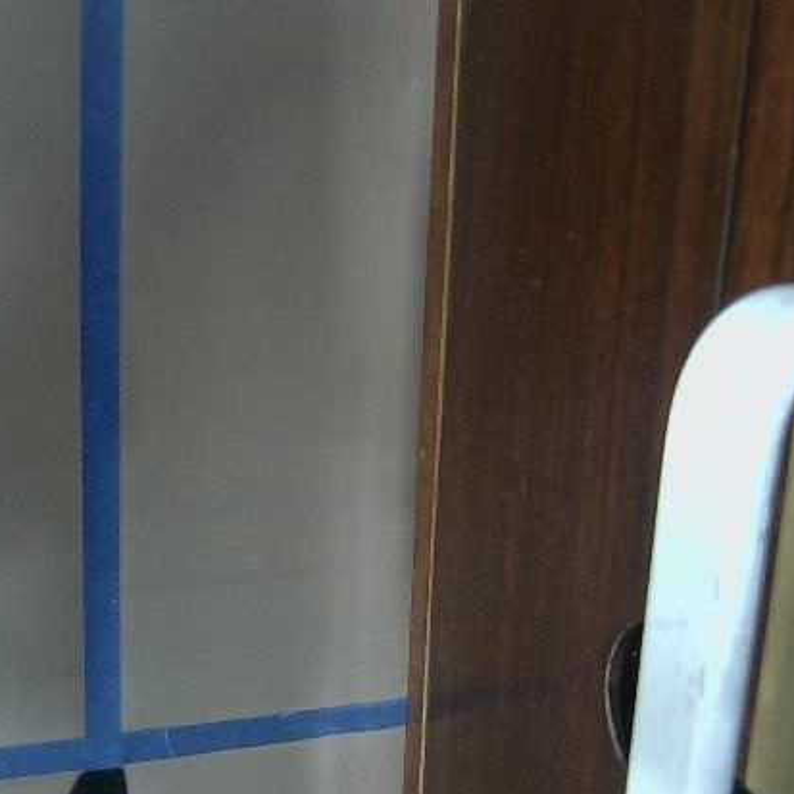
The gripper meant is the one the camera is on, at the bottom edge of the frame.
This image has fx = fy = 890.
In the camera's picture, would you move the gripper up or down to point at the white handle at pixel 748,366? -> Up
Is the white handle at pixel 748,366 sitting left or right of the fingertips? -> Right
